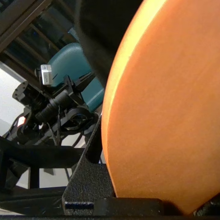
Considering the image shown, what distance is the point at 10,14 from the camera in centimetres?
132.8

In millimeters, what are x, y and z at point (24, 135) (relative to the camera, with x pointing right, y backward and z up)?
(-232, -571, -70)

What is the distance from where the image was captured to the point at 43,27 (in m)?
1.408

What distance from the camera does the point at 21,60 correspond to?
4.797ft

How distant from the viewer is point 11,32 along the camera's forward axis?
1.345 metres

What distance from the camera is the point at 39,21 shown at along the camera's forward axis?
138.2cm

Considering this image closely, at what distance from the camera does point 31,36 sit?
1405 mm

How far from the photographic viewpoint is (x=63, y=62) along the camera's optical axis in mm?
1436

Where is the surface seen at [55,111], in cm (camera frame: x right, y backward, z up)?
(-14.8, -57.1, -0.4)

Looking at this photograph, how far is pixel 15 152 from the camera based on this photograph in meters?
0.310

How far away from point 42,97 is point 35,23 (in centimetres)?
103.7
